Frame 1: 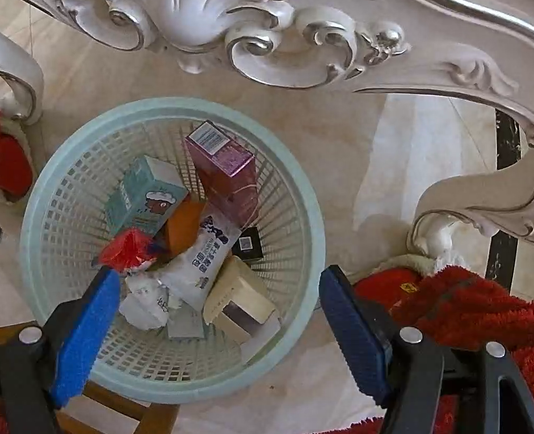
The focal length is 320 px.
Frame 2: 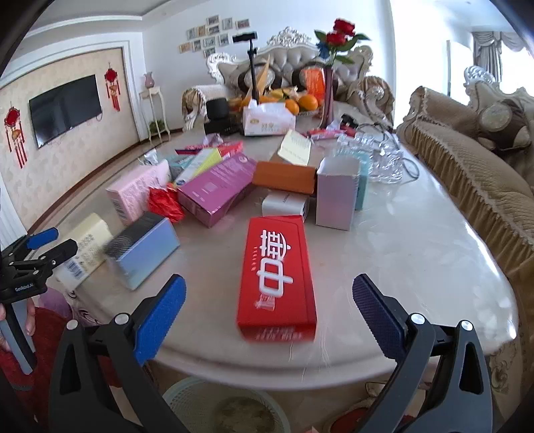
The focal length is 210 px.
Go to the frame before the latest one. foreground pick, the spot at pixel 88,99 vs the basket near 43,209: The basket near 43,209.
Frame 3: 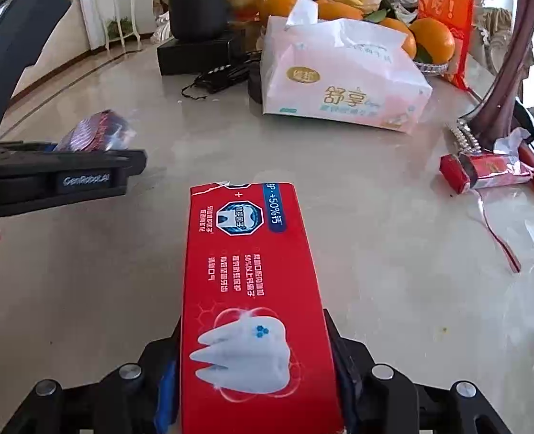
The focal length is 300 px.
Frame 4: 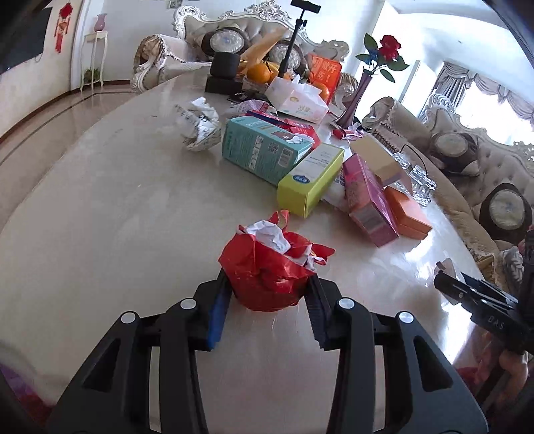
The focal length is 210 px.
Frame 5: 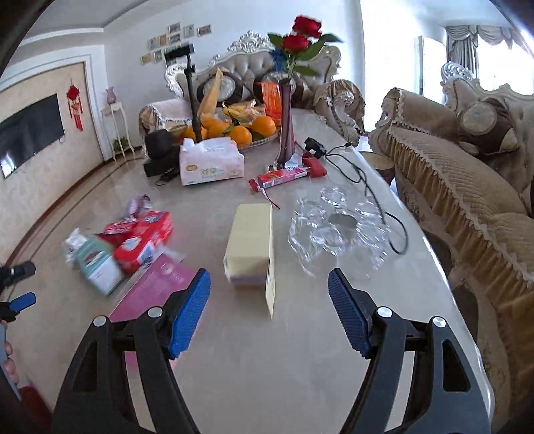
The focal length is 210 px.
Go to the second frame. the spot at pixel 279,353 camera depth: 0.117 meters.
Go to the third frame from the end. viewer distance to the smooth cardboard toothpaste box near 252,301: 0.092 meters.
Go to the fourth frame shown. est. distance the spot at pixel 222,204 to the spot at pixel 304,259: 0.097 meters.
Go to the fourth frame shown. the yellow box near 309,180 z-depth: 0.173 meters.
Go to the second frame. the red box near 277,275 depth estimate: 0.127 meters.
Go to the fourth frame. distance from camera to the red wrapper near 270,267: 0.089 meters.
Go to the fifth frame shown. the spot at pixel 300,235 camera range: 0.255 meters.
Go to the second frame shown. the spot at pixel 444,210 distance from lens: 0.217 meters.
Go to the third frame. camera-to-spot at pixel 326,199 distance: 0.177 meters.
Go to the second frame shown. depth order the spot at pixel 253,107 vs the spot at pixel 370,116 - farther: The spot at pixel 370,116.
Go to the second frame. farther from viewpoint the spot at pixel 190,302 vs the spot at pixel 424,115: The spot at pixel 424,115.
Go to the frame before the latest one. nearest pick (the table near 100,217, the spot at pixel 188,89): The table near 100,217.
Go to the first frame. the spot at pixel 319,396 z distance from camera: 0.450 meters.
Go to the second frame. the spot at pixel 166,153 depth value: 0.519 meters.
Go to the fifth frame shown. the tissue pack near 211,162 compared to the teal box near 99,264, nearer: The teal box.
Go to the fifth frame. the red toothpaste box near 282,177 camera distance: 0.390 meters.
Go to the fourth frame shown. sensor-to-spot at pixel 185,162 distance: 0.199 meters.
